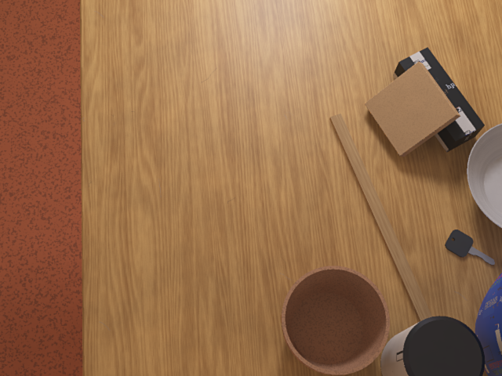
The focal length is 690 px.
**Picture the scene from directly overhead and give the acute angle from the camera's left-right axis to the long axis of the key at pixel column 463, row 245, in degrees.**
about 33 deg

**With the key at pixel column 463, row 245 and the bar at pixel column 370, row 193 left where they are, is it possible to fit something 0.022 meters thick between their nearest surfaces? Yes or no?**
yes

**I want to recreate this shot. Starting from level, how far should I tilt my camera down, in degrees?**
about 71 deg

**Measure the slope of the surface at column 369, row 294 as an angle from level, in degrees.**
about 84 deg

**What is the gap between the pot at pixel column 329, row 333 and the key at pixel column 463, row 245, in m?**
about 0.117 meters

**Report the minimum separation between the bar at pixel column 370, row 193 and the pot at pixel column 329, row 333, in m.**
about 0.052 meters

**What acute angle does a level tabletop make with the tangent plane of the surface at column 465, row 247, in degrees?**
about 1 deg

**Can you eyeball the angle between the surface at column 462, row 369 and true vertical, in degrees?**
about 90 deg

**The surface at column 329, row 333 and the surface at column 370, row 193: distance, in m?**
about 0.163 meters

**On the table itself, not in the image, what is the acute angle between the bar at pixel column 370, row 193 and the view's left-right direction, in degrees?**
about 70 deg

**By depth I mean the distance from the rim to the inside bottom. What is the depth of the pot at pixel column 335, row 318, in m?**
about 0.066 meters

